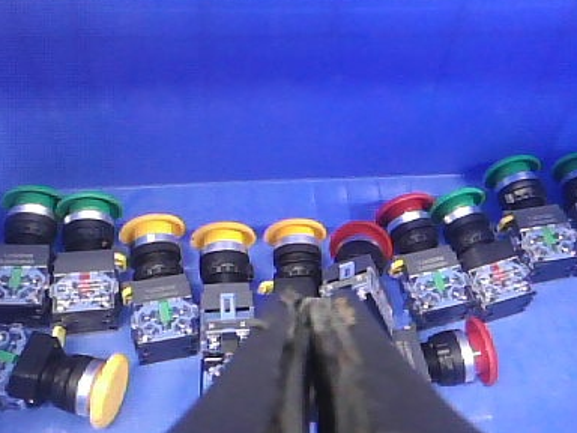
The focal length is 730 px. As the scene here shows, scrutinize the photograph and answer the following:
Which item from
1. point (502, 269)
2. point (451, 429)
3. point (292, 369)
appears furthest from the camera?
point (502, 269)

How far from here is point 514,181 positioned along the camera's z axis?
46.7 cm

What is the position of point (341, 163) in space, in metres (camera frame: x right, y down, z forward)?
(0.035, -0.035, 0.481)

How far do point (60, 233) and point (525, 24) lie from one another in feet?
0.961

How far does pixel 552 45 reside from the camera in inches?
16.33

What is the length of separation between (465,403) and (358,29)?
0.700 ft

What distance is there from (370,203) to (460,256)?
7.2 centimetres

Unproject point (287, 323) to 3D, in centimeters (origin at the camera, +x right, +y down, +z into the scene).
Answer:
(0.0, 1.6, 11.2)

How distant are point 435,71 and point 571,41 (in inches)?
3.10

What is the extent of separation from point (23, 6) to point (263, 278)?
0.645 ft

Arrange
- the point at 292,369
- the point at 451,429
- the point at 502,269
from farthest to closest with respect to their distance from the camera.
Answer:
1. the point at 502,269
2. the point at 292,369
3. the point at 451,429

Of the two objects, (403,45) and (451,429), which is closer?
(451,429)

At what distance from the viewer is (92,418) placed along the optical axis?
37.6 centimetres

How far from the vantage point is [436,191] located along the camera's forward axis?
0.492m

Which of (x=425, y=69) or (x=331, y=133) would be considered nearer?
(x=425, y=69)

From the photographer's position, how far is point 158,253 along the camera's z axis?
425mm

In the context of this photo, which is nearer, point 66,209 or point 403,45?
point 403,45

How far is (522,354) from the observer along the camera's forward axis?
0.432m

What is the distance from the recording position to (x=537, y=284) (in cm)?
46.0

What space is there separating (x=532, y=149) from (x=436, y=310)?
0.142 meters

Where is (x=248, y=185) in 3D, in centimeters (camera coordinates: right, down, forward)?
(-2.6, -2.0, 48.6)

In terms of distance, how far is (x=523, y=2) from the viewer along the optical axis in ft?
1.270

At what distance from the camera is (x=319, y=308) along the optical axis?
116 mm
